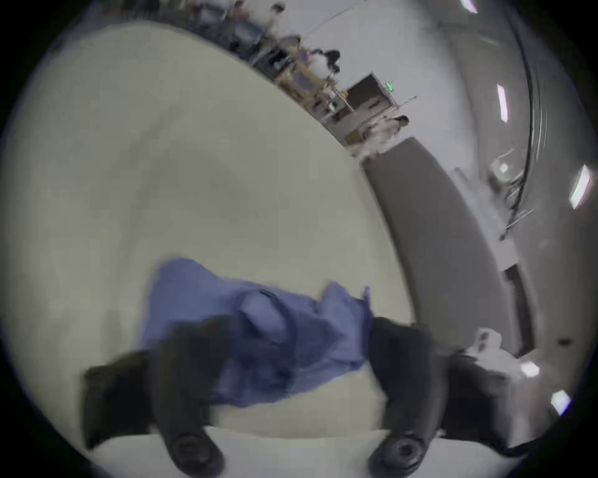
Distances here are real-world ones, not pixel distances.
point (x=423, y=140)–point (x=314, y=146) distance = 304.6 inches
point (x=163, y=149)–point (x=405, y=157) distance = 51.4 inches
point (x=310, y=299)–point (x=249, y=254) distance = 5.4 inches
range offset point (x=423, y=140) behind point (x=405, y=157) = 170.9 inches
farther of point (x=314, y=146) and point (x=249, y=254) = point (x=314, y=146)
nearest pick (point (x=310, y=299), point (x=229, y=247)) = point (x=229, y=247)
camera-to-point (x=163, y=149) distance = 8.5 inches
